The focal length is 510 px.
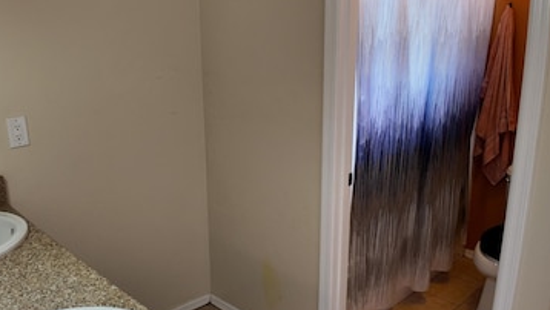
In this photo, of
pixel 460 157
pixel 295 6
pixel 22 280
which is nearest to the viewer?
pixel 22 280

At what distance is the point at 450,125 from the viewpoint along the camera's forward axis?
2.90 meters

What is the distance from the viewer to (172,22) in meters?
2.33

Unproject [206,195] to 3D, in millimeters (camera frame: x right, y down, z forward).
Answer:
(-359, 214, 2666)

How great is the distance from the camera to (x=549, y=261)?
4.90 feet

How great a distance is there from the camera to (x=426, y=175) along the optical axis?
9.08 feet

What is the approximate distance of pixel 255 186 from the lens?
238 cm

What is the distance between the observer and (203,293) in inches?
111

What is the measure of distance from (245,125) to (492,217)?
191cm

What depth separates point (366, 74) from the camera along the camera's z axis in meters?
2.22

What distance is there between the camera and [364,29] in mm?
2170

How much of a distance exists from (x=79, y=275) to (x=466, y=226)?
267 centimetres

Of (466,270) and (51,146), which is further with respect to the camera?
(466,270)

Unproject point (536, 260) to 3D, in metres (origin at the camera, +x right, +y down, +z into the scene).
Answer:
(0.78, 0.31, 1.51)

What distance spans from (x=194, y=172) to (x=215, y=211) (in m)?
0.23

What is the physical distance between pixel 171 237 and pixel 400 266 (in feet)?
4.05

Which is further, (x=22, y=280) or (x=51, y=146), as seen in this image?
(x=51, y=146)

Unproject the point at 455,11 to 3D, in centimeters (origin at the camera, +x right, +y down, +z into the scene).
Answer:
(93, -74, 263)

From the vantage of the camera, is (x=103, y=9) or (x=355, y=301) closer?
(x=103, y=9)

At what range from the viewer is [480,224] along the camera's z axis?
336 cm

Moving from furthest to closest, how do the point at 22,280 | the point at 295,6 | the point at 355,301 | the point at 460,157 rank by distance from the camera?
the point at 460,157
the point at 355,301
the point at 295,6
the point at 22,280

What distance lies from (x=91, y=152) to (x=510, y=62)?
92.6 inches

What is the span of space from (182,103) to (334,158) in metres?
0.85
